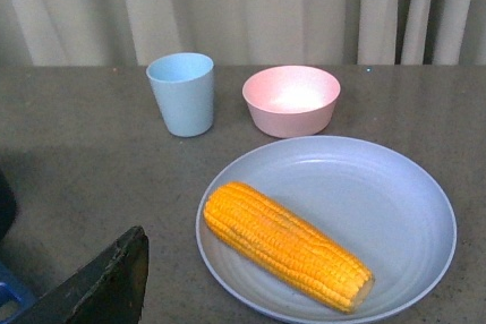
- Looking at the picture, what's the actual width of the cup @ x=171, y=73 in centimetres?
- 7 cm.
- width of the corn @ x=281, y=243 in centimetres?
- 5 cm.
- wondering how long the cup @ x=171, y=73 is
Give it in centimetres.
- 10 cm.
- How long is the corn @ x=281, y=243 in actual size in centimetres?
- 16 cm.
